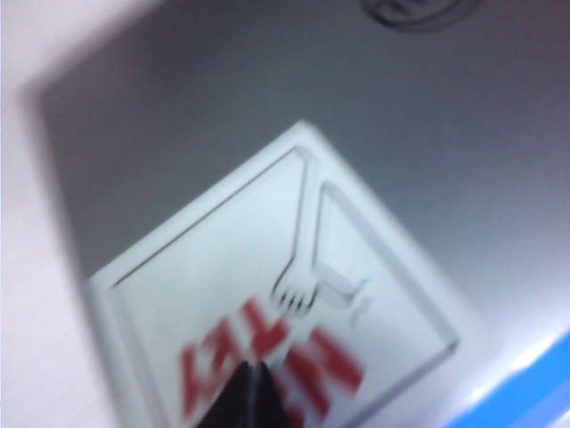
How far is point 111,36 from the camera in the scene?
20.4 cm

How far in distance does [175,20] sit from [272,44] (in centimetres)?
5.0

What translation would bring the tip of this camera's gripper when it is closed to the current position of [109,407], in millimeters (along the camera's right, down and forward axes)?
(-107, 84, 162)

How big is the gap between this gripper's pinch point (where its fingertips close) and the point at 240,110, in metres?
0.156

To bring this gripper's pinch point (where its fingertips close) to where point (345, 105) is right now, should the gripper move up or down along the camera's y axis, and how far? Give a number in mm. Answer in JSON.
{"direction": "up", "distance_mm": 97}

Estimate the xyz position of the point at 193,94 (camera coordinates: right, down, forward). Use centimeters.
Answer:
(-5.2, -6.3, 21.3)

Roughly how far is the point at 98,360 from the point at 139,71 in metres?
0.174

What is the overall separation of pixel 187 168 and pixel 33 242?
4.01 inches

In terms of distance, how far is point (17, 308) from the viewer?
23.9 centimetres

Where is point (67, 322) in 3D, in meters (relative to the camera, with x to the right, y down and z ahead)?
(-0.135, 0.064, 0.244)

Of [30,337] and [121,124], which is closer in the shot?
[121,124]

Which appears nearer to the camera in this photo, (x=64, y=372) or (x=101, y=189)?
(x=101, y=189)

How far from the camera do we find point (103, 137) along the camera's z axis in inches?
8.30

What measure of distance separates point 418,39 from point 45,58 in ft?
0.655

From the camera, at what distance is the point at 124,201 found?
0.221 m

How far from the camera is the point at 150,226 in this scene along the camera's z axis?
22.3 centimetres

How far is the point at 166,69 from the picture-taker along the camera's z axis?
0.209 metres

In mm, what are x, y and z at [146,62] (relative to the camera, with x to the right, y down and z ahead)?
(-74, -78, 207)

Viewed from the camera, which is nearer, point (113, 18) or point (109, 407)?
point (113, 18)

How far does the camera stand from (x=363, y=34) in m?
0.218

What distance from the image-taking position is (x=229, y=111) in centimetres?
21.7

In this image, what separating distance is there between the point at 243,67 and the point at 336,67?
50 millimetres

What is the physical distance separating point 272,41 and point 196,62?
42 millimetres

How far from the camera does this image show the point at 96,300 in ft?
0.742

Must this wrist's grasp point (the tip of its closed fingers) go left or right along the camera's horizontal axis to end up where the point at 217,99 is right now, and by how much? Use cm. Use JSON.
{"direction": "left", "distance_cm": 3.1}
